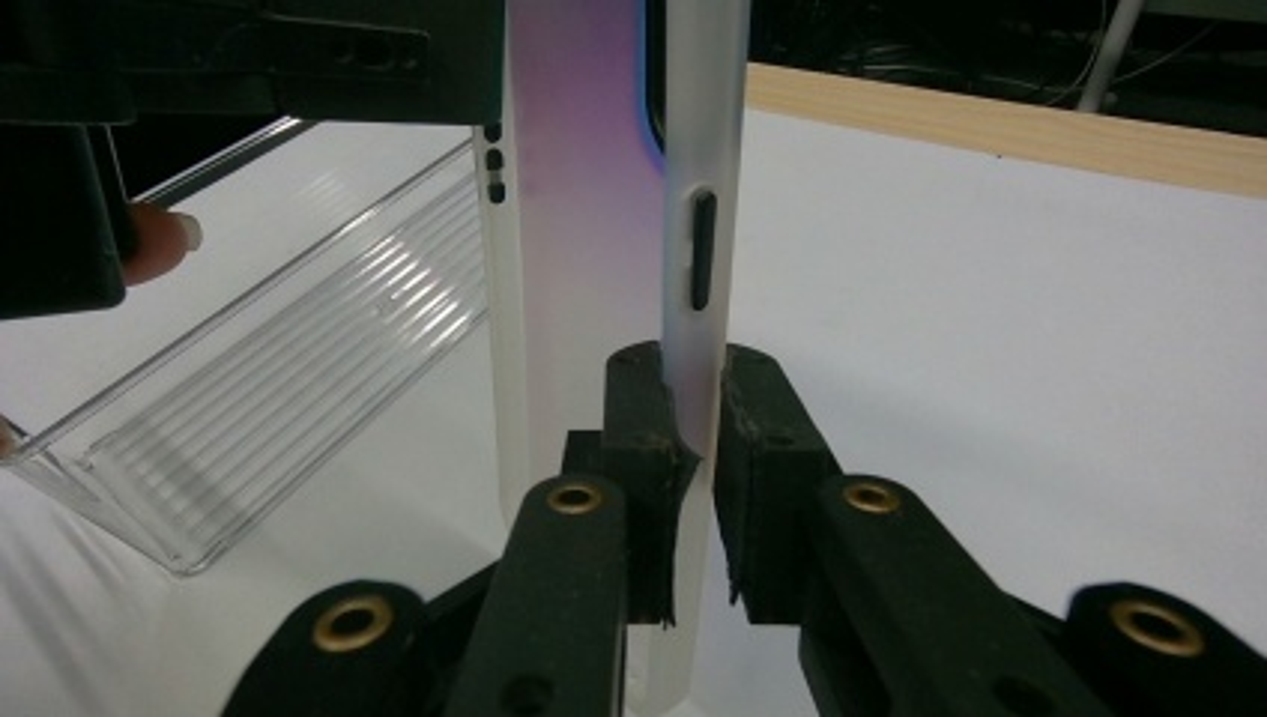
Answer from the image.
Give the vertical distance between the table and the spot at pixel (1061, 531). Approximately 0.0in.
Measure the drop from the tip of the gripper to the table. Approximately 3.8in.
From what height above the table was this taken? Approximately 7.3in.
